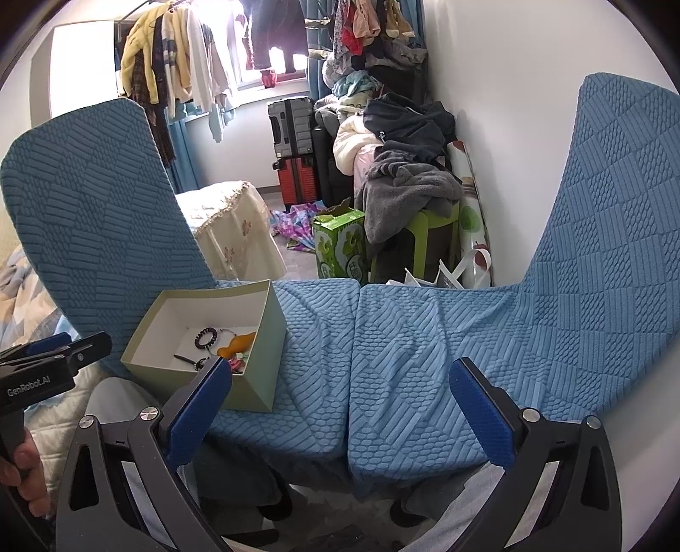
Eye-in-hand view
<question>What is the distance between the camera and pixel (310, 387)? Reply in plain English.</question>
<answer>The range from the camera to pixel (310, 387) is 36.5 centimeters.</answer>
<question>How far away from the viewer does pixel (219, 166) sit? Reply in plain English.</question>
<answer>The depth of pixel (219, 166) is 213.1 centimeters.</answer>
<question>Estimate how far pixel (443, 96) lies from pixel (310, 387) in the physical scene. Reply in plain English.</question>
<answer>The distance from pixel (310, 387) to pixel (443, 96) is 140.0 centimeters.</answer>
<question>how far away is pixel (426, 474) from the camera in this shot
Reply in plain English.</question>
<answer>Relative to the camera, pixel (426, 474) sits at a depth of 25.4 centimeters.</answer>
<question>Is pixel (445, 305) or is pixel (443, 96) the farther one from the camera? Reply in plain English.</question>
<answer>Checking pixel (445, 305) against pixel (443, 96), the farther from the camera turns out to be pixel (443, 96).</answer>
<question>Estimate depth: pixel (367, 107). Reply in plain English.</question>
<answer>In camera coordinates, pixel (367, 107) has a depth of 93.5 centimeters.</answer>
